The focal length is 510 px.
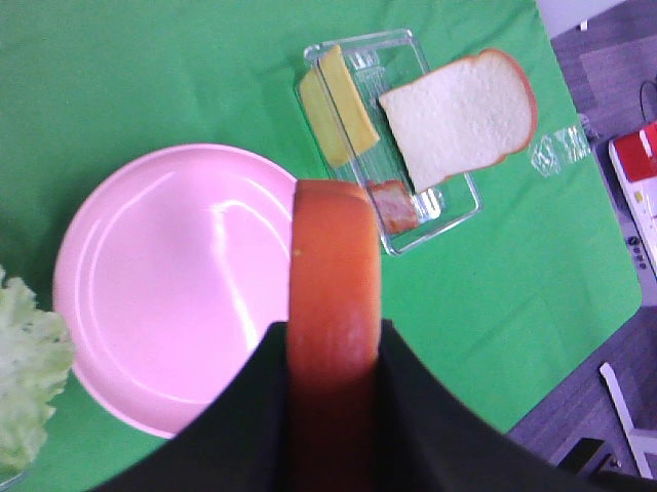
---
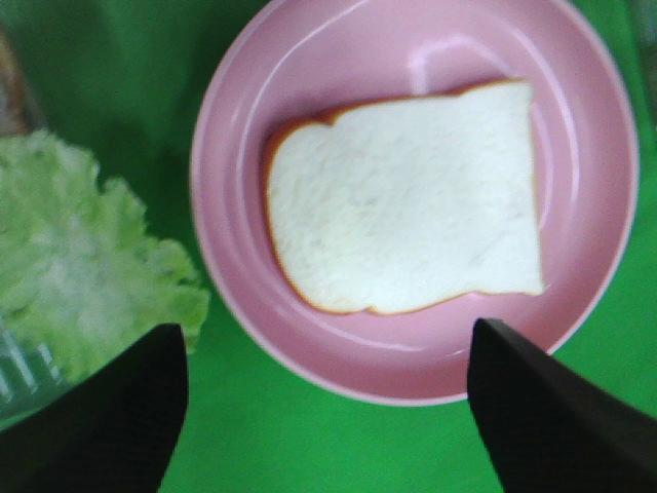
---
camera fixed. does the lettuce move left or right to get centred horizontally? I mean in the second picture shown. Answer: right
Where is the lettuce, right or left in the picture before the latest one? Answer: left
